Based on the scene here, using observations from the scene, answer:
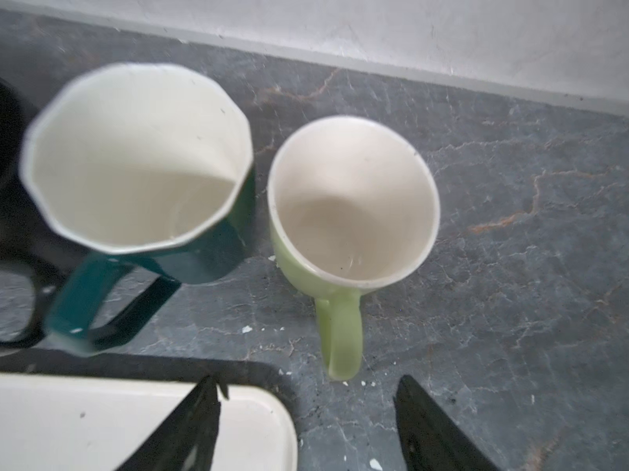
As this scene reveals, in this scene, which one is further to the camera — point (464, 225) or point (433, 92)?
point (433, 92)

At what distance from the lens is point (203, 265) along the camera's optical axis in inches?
5.08

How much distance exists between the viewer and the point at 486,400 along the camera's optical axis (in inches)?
8.06

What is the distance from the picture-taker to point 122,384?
0.17 meters

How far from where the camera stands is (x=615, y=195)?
0.29m

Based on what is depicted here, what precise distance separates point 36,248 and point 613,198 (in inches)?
19.35

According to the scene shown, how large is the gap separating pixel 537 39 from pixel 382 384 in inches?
14.89

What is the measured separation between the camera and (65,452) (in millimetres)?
155

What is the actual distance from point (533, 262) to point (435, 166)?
0.12 metres

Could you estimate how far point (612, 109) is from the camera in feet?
1.18

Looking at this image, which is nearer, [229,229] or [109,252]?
[109,252]

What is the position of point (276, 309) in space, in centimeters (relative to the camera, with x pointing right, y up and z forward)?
(-3.0, -5.3, 20.2)

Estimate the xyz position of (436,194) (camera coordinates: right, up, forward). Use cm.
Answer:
(5.9, 1.9, 13.0)

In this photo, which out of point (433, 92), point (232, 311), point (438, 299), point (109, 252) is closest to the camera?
point (109, 252)

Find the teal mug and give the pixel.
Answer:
[137, 163]

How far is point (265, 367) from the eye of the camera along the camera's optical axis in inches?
7.41

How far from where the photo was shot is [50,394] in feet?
0.53

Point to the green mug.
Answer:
(353,195)

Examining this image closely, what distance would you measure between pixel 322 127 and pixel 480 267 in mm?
197
